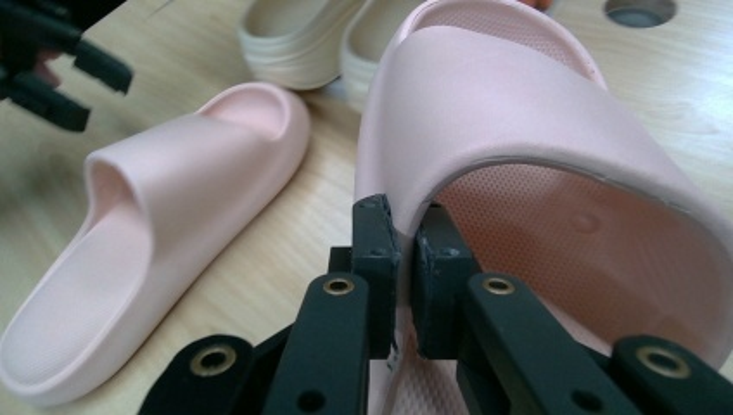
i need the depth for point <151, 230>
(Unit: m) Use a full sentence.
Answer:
In camera coordinates, point <151, 230> has a depth of 0.218 m.
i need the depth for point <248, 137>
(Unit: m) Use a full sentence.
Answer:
In camera coordinates, point <248, 137> has a depth of 0.247 m.
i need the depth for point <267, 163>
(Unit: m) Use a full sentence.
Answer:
In camera coordinates, point <267, 163> has a depth of 0.258 m.
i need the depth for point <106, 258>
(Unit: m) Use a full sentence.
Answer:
In camera coordinates, point <106, 258> has a depth of 0.250 m.
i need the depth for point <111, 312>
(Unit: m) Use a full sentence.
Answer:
In camera coordinates, point <111, 312> has a depth of 0.229 m.
